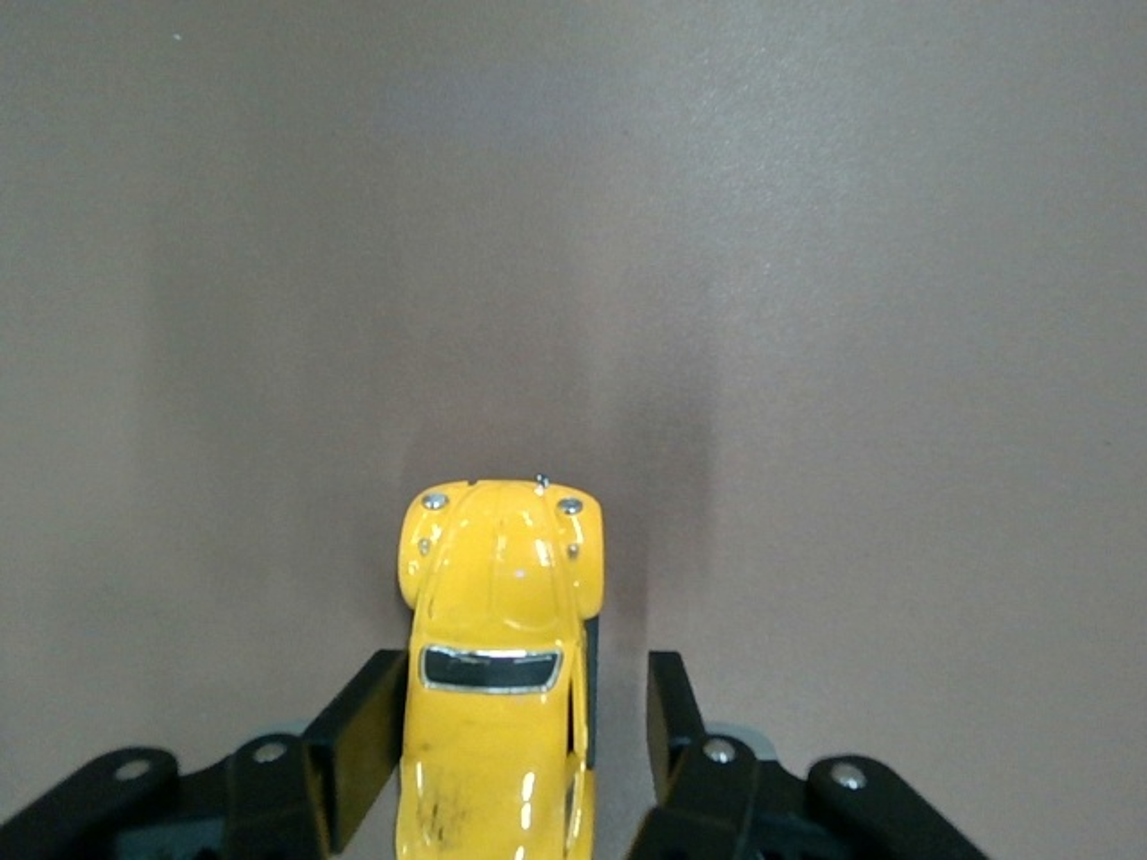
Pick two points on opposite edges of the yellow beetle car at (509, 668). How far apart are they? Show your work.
Actual size ≈ 3.7 cm
Edge pixels: (410, 667), (593, 669)
Size in the image = √((593 − 410)² + (669 − 667)²) = 183 px
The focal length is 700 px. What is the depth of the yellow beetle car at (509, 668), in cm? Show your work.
Depth = focal length × actual size ÷ size in the image = 700 × 3.7 ÷ 183 = 14.2 cm
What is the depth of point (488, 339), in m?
0.178
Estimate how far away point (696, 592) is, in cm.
17.8
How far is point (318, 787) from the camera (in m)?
0.109
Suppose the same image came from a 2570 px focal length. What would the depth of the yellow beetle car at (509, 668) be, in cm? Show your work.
Depth = focal length × actual size ÷ size in the image = 2570 × 3.7 ÷ 183 = 52.0 cm
